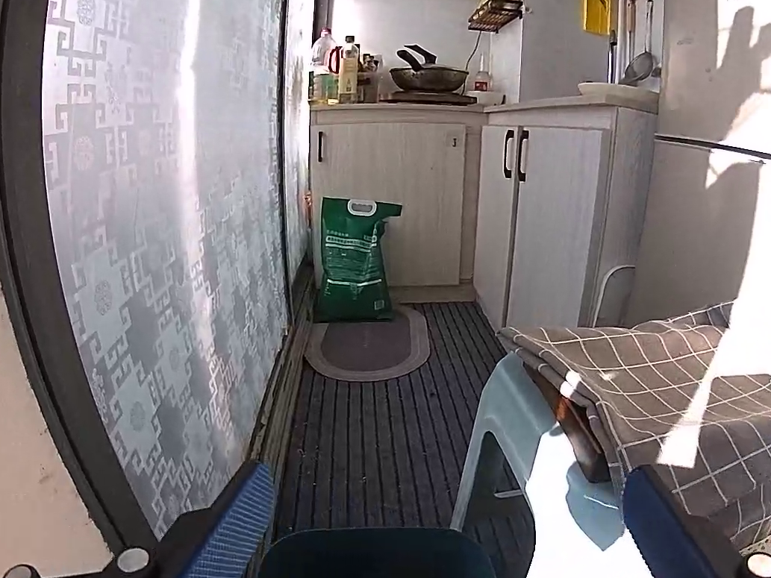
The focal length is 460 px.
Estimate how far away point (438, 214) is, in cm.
157.8
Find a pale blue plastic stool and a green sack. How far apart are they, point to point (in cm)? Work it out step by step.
Pale blue plastic stool: at (587, 567), depth ≈ 28.9 cm
Green sack: at (355, 291), depth ≈ 149.3 cm
Offset in the image plane ≈ 50.9 cm
Depth offset = 149.3 − 28.9 = 120.4 cm
Straight-line distance = √(offset in the image plane² + depth offset²) = √(50.9² + 120.4²) = 130.7 cm
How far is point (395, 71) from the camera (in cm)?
153.9
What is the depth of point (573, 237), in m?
0.84
